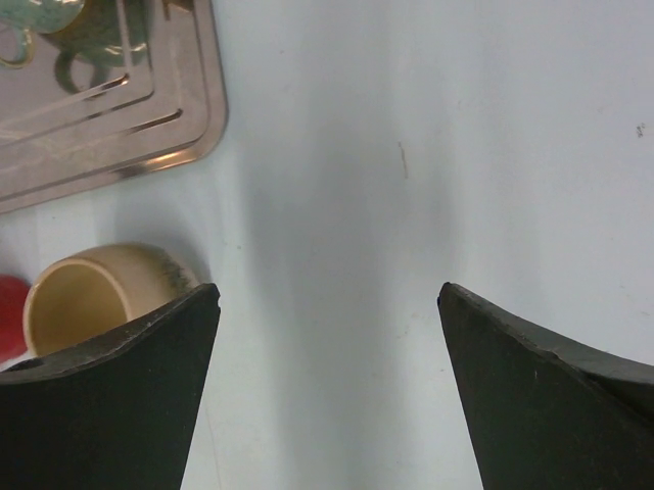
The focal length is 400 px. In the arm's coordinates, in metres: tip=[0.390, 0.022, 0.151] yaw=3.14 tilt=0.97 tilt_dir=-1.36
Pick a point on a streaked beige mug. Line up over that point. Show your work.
Streaked beige mug: at (78, 300)
Where the gripper would land: (388, 279)
Gap right in the image ≈ -0.209 m
Gap up in the image ≈ -0.012 m
Image right, in the arm's axes = (cos(yaw), sin(yaw)) = (cos(3.14), sin(3.14)) = (-1.000, 0.002)
Image up, in the arm's axes = (-sin(yaw), cos(yaw)) = (-0.002, -1.000)
Move = gap right × image right + gap up × image up = -0.209 × (-1.000, 0.002) + (-0.012) × (-0.002, -1.000) = (0.209, 0.012) m
New position = tip + move = (0.390, 0.022) + (0.209, 0.012) = (0.599, 0.034) m
Distance to move = √(0.209² + 0.012²) = 0.209 m
Lined up before moving (within 0.02 m)? 0.209 ≥ 0.02, so no
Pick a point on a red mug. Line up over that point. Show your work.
Red mug: at (14, 290)
Where the gripper would land: (388, 279)
Gap right in the image ≈ -0.334 m
Gap up in the image ≈ -0.010 m
Image right, in the arm's axes = (cos(yaw), sin(yaw)) = (cos(3.14), sin(3.14)) = (-1.000, 0.002)
Image up, in the arm's axes = (-sin(yaw), cos(yaw)) = (-0.002, -1.000)
Move = gap right × image right + gap up × image up = -0.334 × (-1.000, 0.002) + (-0.010) × (-0.002, -1.000) = (0.334, 0.009) m
New position = tip + move = (0.390, 0.022) + (0.334, 0.009) = (0.724, 0.031) m
Distance to move = √(0.334² + 0.009²) = 0.334 m
Lined up before moving (within 0.02 m)? 0.334 ≥ 0.02, so no
